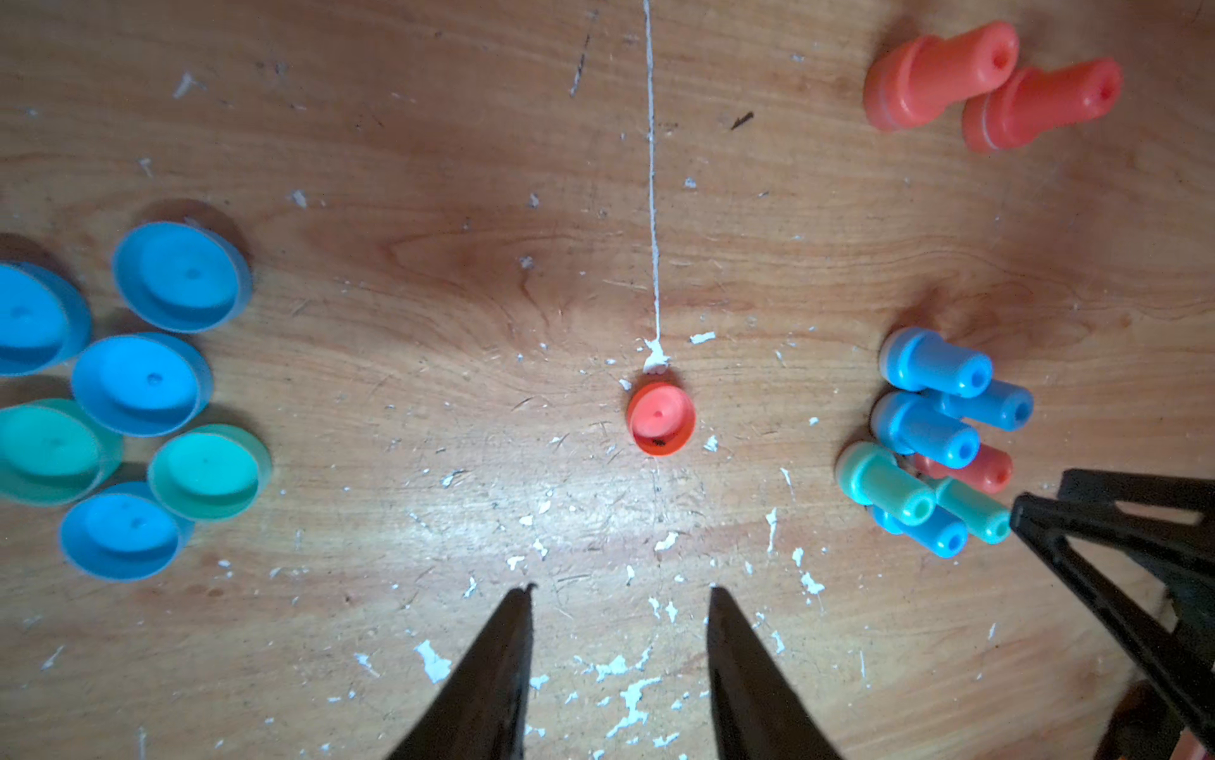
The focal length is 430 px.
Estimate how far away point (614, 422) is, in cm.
16.4
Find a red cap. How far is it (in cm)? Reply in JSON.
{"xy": [660, 415], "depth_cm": 16.7}
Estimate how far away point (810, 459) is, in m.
0.197
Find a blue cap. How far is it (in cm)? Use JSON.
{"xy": [183, 278], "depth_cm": 11.3}
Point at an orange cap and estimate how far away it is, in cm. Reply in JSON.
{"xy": [934, 72], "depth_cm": 13.9}
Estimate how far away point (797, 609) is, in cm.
21.9
